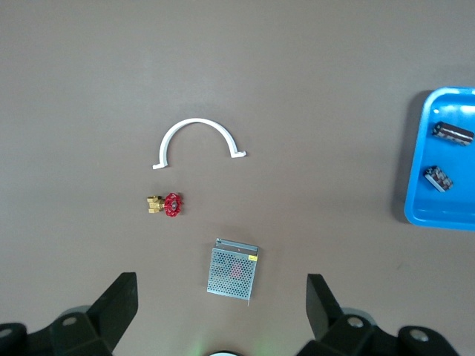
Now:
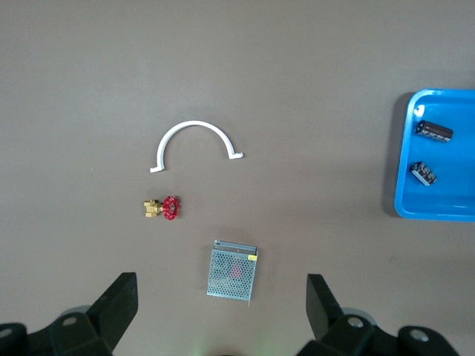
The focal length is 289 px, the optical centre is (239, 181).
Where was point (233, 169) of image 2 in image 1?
[235, 168]
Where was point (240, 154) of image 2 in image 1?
[243, 153]
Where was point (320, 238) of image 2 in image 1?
[324, 241]
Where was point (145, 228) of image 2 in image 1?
[147, 224]
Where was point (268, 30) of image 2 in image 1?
[275, 23]
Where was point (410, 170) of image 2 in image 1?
[424, 174]
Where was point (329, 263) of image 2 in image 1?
[332, 267]
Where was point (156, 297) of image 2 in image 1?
[158, 291]
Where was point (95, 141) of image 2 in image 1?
[100, 136]
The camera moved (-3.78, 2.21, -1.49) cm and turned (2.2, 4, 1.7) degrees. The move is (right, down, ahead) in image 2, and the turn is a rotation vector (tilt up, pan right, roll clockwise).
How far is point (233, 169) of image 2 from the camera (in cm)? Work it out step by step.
Match in image 1: (235, 168)
Lens distortion: small
Without the rotation = (235, 168) rotated by (-2.2, -4, -1.7) degrees = (215, 180)
Disparity in x = 215 - 233 = -18 px
Pixels from centre = 215 - 239 = -24 px
Depth = (focal length * move right - pixels from centre * move ahead) / disparity = (289 * (-3.78) - (-24) * (-1.49)) / (-18) = (-1092.42 - 35.76) / (-18) = -1128.18 / (-18) = 62.7 cm
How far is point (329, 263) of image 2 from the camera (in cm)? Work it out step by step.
Match in image 1: (332, 267)
Lens distortion: small
Without the rotation = (332, 267) rotated by (-2.2, -4, -1.7) degrees = (314, 275)
Disparity in x = 314 - 329 = -15 px
Pixels from centre = 314 - 239 = 75 px
Depth = (focal length * move right - pixels from centre * move ahead) / disparity = (289 * (-3.78) - 75 * (-1.49)) / (-15) = (-1092.42 - (-111.75)) / (-15) = -980.67 / (-15) = 65.4 cm
